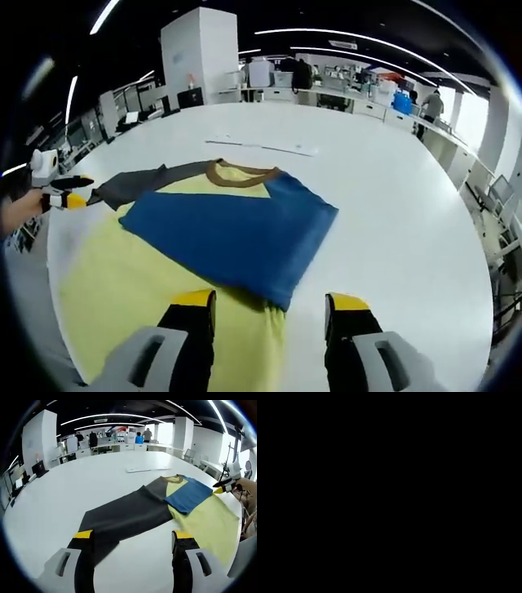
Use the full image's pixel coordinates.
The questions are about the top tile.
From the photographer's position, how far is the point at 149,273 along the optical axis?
16.1 cm

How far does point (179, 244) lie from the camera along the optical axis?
188 millimetres

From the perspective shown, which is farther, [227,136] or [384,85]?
[384,85]

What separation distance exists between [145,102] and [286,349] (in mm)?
5797

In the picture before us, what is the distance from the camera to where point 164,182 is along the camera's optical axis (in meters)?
0.291

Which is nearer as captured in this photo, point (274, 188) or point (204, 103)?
point (274, 188)

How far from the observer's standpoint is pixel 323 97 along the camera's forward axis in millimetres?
2456

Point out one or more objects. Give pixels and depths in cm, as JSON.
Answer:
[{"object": "garment", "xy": [146, 285], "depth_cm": 15.0}, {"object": "folded-in blue sleeve", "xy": [233, 228], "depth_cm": 20.2}]

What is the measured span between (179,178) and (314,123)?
0.459 meters

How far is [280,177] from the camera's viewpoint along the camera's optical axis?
274 mm

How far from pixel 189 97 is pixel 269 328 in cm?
291.8

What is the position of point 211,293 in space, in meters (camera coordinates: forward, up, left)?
(0.093, -0.050, 0.034)

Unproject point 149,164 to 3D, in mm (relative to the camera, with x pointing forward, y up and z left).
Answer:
(372, 127, 317)

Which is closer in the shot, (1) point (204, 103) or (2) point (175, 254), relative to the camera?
(2) point (175, 254)

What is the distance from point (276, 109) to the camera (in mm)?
669

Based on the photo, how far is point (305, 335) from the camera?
12.0 cm

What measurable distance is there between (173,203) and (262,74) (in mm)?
2414

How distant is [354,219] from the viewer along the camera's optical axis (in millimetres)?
211
